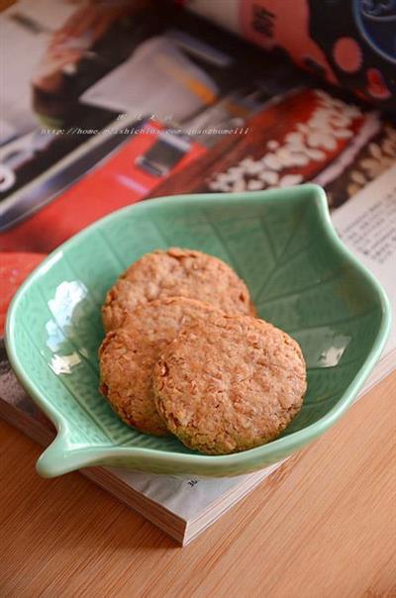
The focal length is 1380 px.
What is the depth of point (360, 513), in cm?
54.6
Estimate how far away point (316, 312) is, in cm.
57.5
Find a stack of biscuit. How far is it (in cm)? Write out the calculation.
Pixel: (196, 356)
Endpoints: (117, 281), (279, 432)
Span in pixels = √((279 − 117)² + (432 − 281)²) = 221 px
Real span ≈ 8.5 cm
Distance = focal length × real span / span in pixels = 1380 × 8.5 / 221 = 53.1 cm
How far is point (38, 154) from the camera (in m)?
0.69
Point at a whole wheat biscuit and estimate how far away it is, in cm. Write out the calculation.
Pixel: (230, 383)
Endpoints: (156, 403), (303, 363)
Span in pixels = √((303 − 156)² + (403 − 363)²) = 152 px
Real span ≈ 5.7 cm
Distance = focal length × real span / span in pixels = 1380 × 5.7 / 152 = 51.8 cm
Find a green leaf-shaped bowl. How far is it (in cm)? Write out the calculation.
Pixel: (279, 295)
Endpoints: (15, 369), (371, 277)
Span in pixels = √((371 − 15)² + (369 − 277)²) = 368 px
Real span ≈ 15.3 cm
Distance = focal length × real span / span in pixels = 1380 × 15.3 / 368 = 57.4 cm
